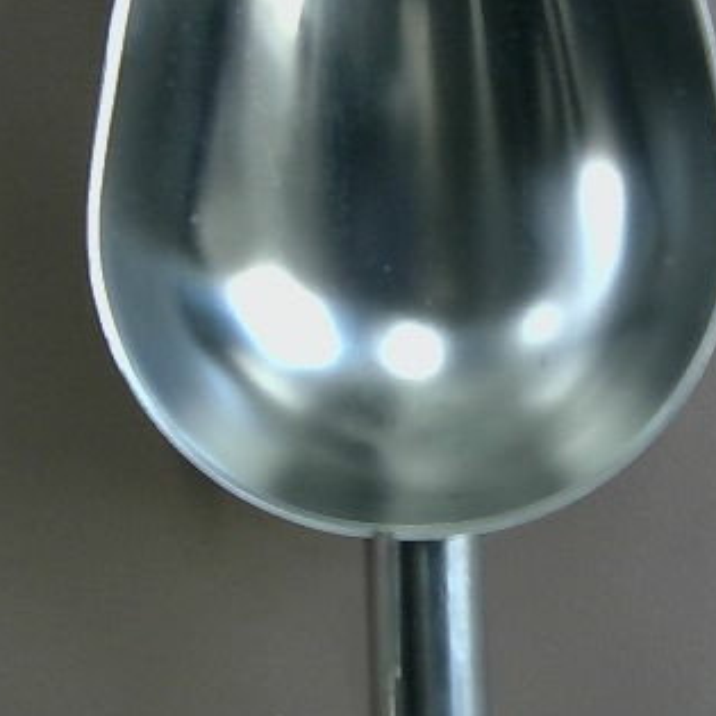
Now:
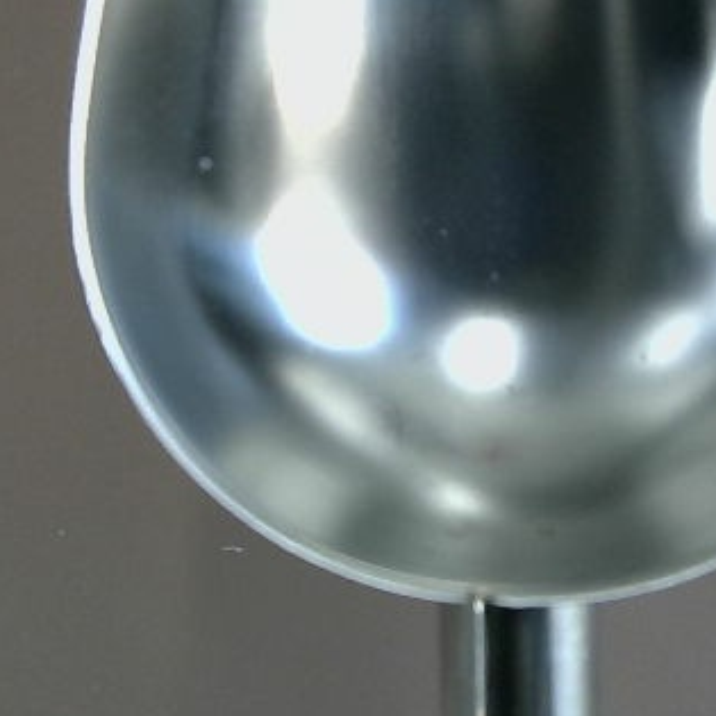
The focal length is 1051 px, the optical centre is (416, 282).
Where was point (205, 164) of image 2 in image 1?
moved
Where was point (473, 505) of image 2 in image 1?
moved
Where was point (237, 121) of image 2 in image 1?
moved
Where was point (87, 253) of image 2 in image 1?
moved
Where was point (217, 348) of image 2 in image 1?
moved
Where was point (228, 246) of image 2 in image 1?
moved
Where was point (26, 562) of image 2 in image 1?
out of view
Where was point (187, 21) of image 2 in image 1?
moved
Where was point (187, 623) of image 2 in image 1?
out of view
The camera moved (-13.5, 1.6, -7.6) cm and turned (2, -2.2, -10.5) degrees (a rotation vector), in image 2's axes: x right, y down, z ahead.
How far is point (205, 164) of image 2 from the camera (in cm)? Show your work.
Same point in image 1: it moved, so can't triangulate
Depth by eye ≈ 12.7 cm
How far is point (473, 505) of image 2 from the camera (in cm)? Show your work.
Same point in image 1: it moved, so can't triangulate
Depth by eye ≈ 11.9 cm
